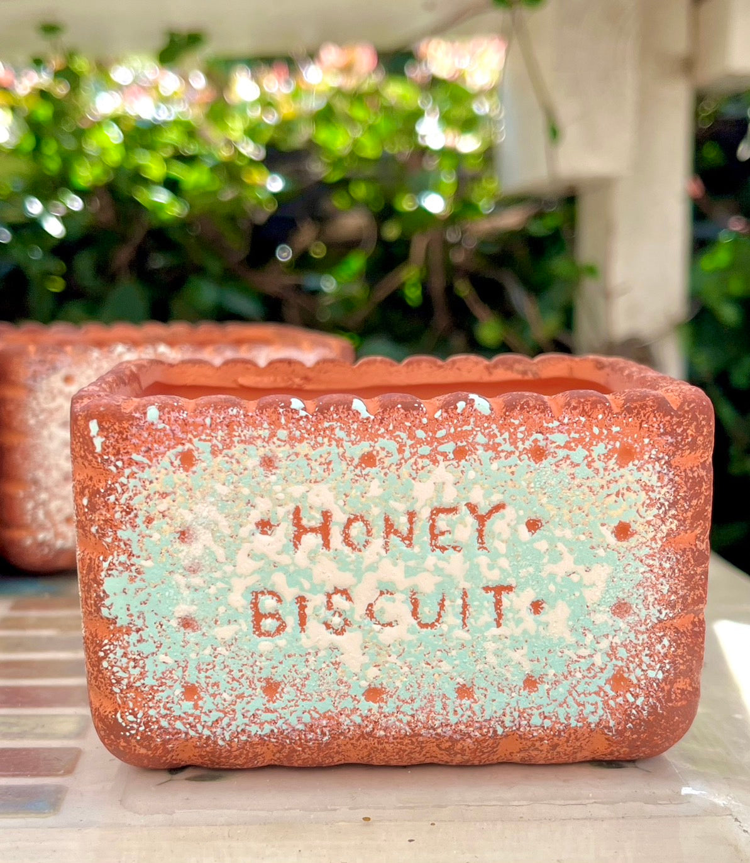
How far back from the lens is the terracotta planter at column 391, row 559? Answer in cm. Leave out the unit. 31
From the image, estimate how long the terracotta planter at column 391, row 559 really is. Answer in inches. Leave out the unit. 6
